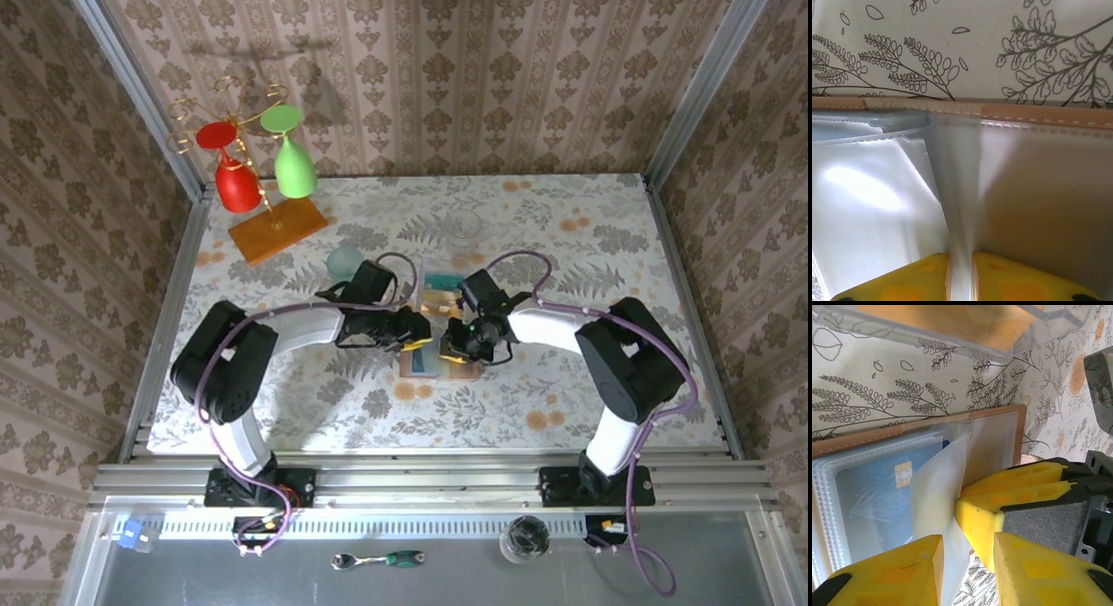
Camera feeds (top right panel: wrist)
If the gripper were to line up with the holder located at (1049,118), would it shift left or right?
right
